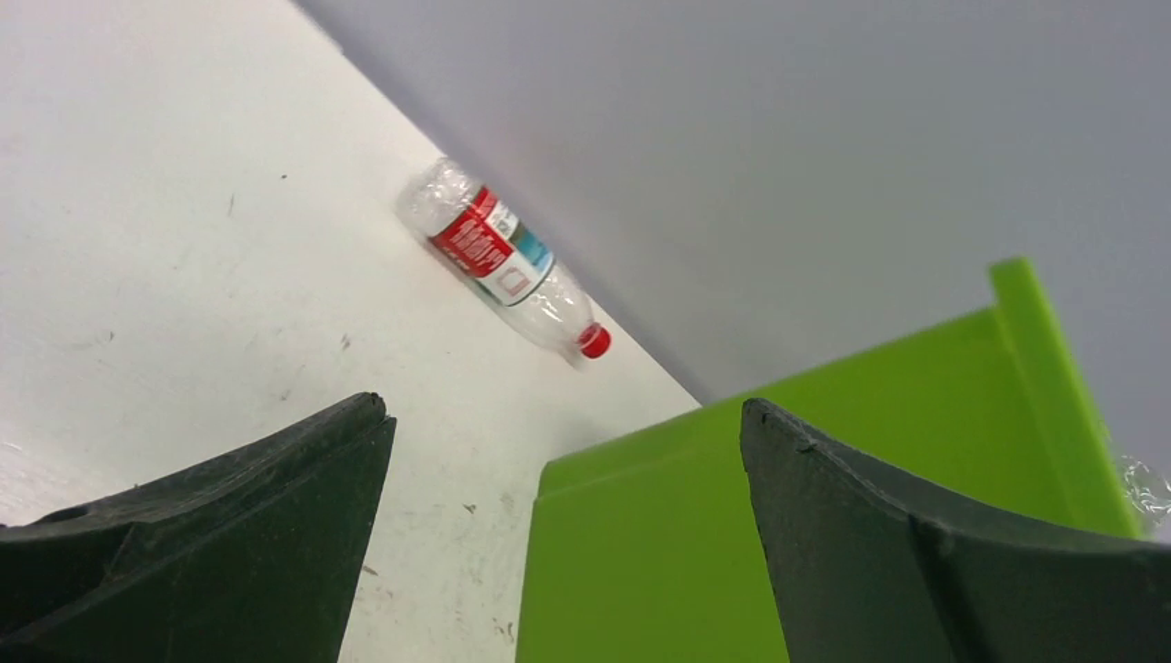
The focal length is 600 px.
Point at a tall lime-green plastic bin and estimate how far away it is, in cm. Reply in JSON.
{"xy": [957, 401], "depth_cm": 30.0}
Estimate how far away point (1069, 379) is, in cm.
26.2
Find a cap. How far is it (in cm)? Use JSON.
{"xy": [595, 337], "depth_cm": 58.5}
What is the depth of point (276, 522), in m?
0.096
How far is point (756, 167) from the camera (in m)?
0.520
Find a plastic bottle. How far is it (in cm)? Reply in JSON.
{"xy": [453, 210], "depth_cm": 49.3}
